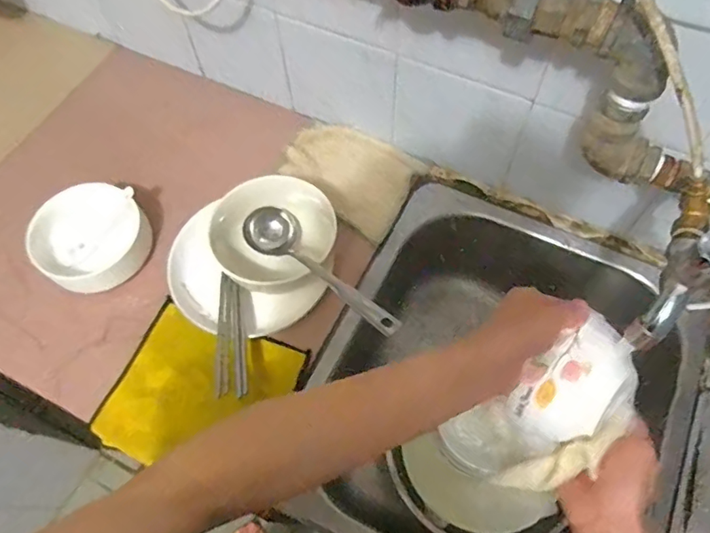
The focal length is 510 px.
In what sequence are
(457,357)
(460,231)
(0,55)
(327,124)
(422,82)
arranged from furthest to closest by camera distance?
(0,55), (327,124), (460,231), (422,82), (457,357)

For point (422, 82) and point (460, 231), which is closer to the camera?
point (422, 82)

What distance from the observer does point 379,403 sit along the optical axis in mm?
331

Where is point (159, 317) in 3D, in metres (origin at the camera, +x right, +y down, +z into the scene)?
(-0.216, 0.056, 0.557)

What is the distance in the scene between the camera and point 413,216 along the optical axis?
61.4 centimetres

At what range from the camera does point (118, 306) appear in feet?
1.874

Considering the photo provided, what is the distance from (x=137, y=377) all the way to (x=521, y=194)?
482 mm

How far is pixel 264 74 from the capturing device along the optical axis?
675mm

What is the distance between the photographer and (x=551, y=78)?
0.473 metres

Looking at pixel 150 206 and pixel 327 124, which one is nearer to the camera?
pixel 150 206

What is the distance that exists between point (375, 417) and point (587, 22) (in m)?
0.293

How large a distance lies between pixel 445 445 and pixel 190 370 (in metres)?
0.285

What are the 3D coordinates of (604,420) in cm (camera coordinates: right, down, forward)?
(20.1, 12.4, 40.0)

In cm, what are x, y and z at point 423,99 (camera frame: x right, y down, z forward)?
(7.7, -18.6, 57.3)

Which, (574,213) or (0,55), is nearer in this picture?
(574,213)

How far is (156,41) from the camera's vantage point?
0.805 meters

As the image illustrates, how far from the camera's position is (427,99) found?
0.572m

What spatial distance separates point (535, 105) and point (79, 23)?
26.39 inches

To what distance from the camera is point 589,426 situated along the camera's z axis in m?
0.380

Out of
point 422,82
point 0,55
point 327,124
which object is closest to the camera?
point 422,82

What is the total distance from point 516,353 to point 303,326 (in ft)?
0.856

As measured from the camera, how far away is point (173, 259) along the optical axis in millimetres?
569

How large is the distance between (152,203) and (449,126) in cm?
35.6
